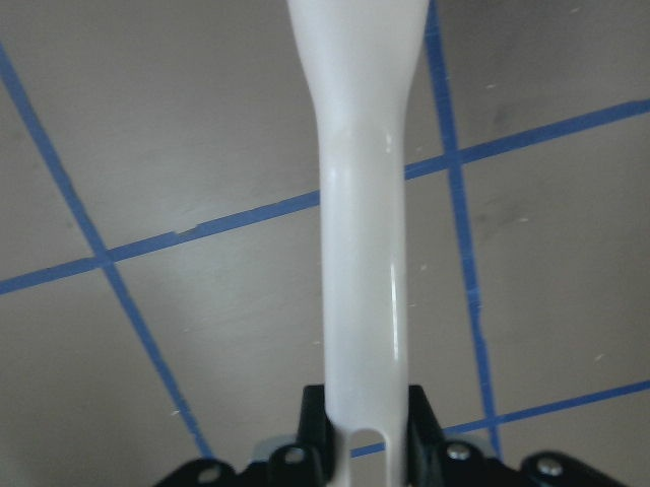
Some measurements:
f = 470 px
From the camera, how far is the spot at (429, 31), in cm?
27.0 centimetres
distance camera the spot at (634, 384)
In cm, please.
39.4 centimetres
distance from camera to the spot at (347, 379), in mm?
135 millimetres
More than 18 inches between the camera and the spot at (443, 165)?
nope
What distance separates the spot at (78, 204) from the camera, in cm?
30.8 centimetres
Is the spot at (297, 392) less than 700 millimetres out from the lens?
yep
